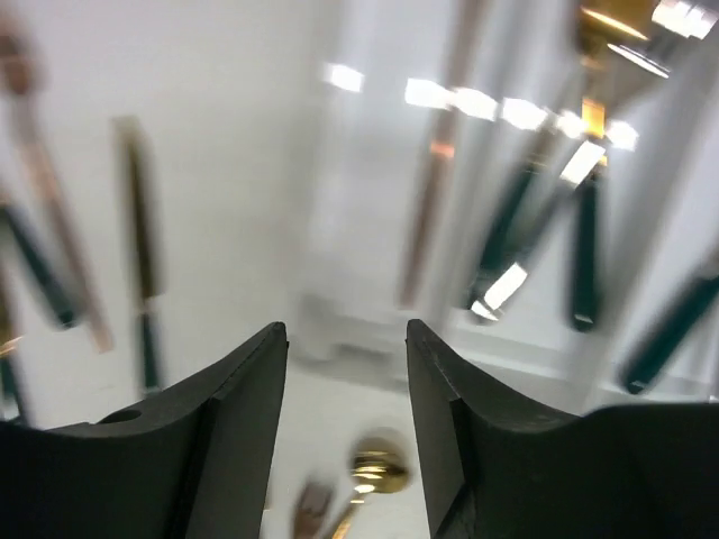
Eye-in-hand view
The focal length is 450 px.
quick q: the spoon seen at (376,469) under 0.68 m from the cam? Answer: Yes
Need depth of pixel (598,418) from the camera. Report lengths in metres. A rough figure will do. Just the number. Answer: 0.03
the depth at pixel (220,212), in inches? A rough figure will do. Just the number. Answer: 10
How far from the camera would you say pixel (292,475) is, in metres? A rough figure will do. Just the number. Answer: 0.31
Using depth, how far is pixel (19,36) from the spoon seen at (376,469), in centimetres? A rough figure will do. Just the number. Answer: 33
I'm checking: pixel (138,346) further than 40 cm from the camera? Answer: No
